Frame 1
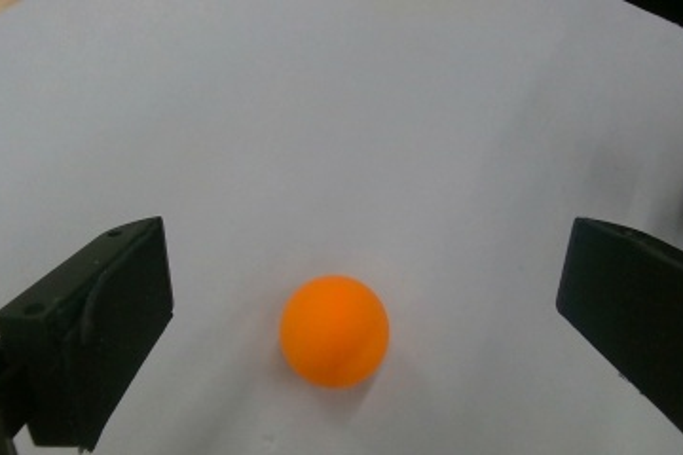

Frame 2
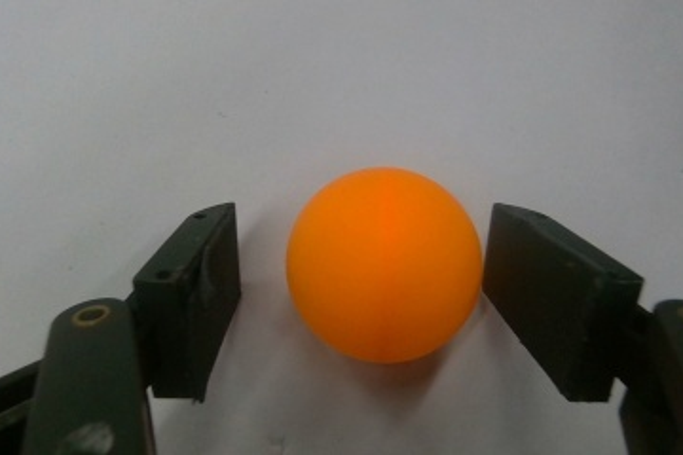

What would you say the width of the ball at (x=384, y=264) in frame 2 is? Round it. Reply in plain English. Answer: Side to side, the width of the ball at (x=384, y=264) in frame 2 is about 4 cm.
